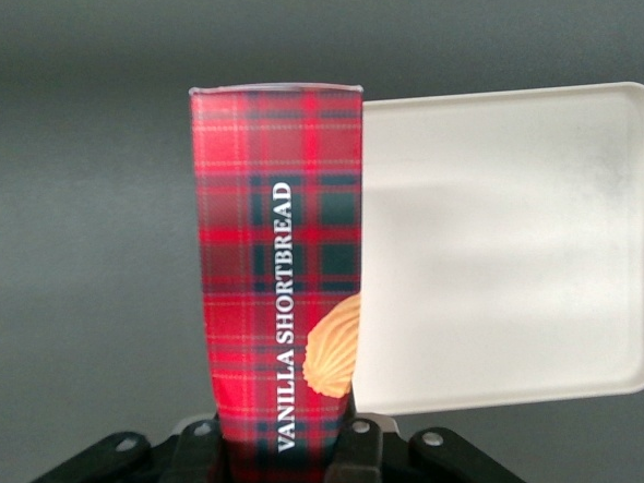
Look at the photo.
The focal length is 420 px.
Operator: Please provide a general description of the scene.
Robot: A red tartan package labelled "Vanilla Shortbread" stands out near the centre of the view, with dark gripper parts at the bottom edge. A plain white rectangular container is partly visible to the right, behind the package. The background is a plain dark grey surface.
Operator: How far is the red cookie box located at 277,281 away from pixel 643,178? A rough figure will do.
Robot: 39 centimetres
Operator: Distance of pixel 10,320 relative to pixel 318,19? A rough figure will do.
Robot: 36 centimetres
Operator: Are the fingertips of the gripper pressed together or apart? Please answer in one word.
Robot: Apart
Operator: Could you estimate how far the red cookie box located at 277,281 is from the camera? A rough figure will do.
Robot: 10 centimetres
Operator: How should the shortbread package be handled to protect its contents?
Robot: Grip it gently, without crushing it.
